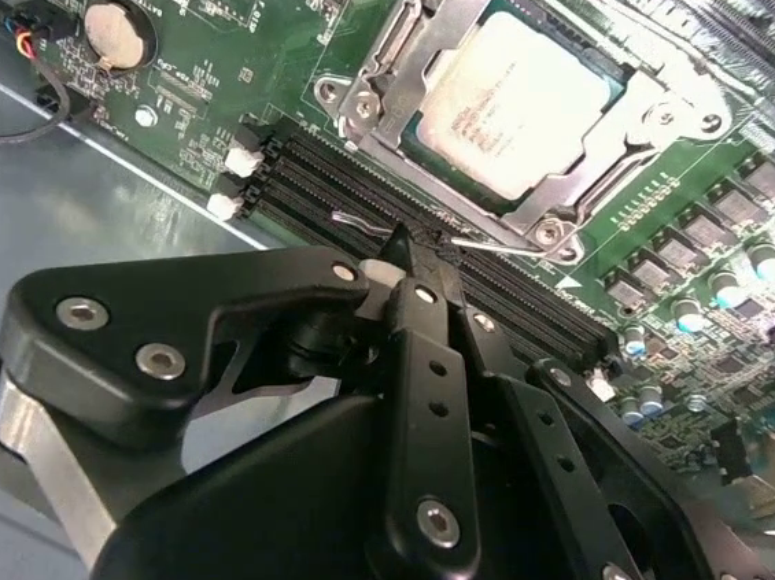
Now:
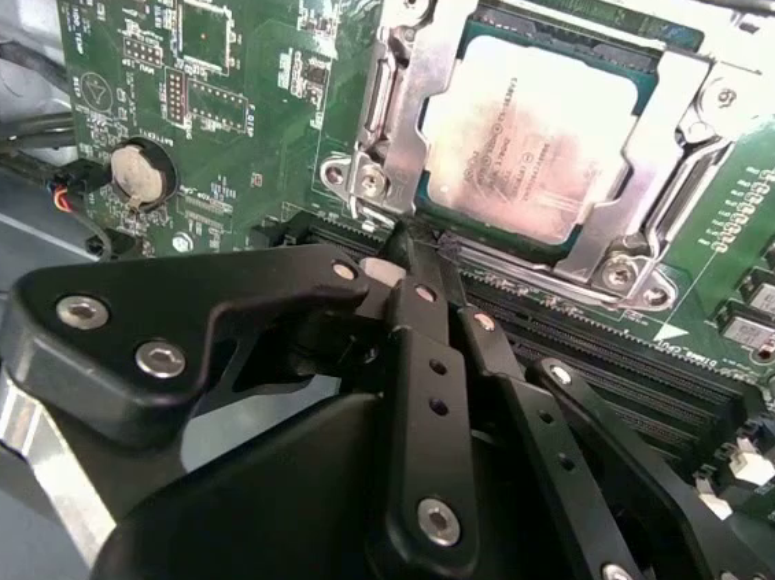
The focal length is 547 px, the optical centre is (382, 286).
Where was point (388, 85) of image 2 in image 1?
[408, 28]
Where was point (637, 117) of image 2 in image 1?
[602, 114]
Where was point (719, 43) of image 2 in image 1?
[674, 75]
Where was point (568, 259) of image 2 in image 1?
[514, 214]
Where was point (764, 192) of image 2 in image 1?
[666, 193]
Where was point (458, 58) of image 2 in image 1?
[478, 24]
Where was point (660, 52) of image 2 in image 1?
[633, 69]
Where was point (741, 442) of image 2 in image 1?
[596, 371]
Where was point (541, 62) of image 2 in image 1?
[543, 48]
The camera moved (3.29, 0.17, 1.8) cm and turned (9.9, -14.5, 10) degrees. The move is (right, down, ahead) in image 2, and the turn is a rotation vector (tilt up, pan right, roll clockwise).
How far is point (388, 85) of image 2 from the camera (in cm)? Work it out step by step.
In image 1: (408, 28)
Lens distortion: small
With the camera's turn undone = (408, 28) rotated by (-9.9, 14.5, -10) degrees = (508, 117)
Shift in x = 508 - 388 = 120 px
Pixels from centre = 508 - 382 = 126 px
Depth = (focal length · move right - pixels from centre · move ahead) / shift = (547 · 3.29 - 126 · 1.8) / 120 = (1799.63 - 226.8) / 120 = 1572.83 / 120 = 13.1 cm
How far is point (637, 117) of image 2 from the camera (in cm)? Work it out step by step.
In image 1: (602, 114)
Lens distortion: small
With the camera's turn undone = (602, 114) rotated by (-9.9, 14.5, -10) degrees = (738, 146)
Shift in x = 738 - 637 = 101 px
Pixels from centre = 738 - 382 = 356 px
Depth = (focal length · move right - pixels from centre · move ahead) / shift = (547 · 3.29 - 356 · 1.8) / 101 = (1799.63 - 640.8) / 101 = 1158.83 / 101 = 11.5 cm
